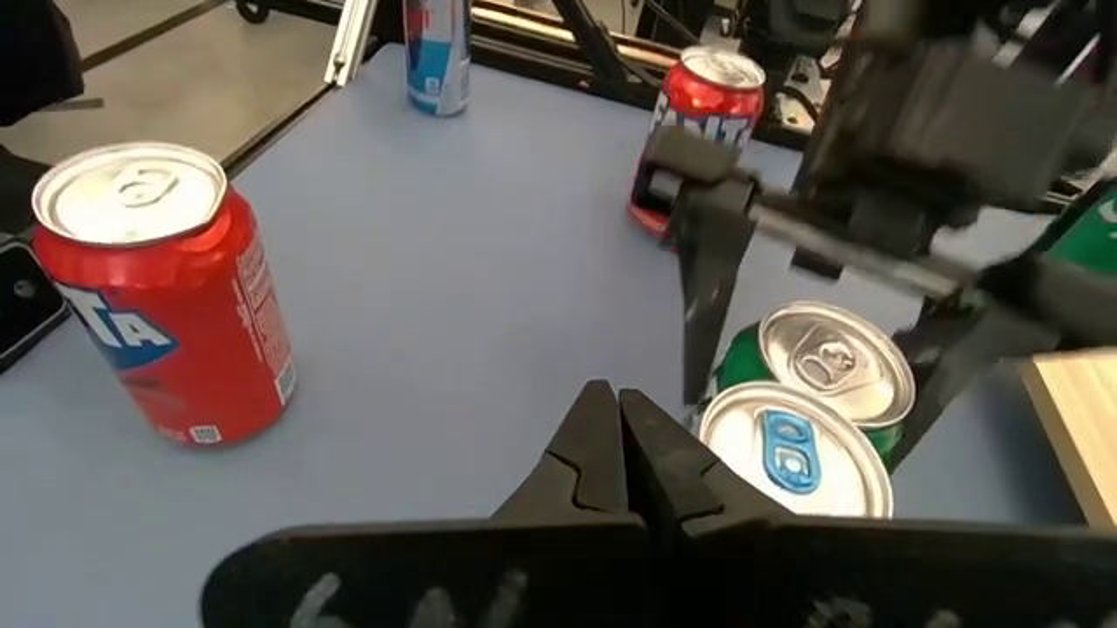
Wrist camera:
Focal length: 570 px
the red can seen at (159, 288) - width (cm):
6.6
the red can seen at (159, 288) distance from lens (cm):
18.3
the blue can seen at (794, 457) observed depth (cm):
14.7
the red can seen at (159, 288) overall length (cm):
12.9
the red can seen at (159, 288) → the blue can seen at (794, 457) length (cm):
20.1
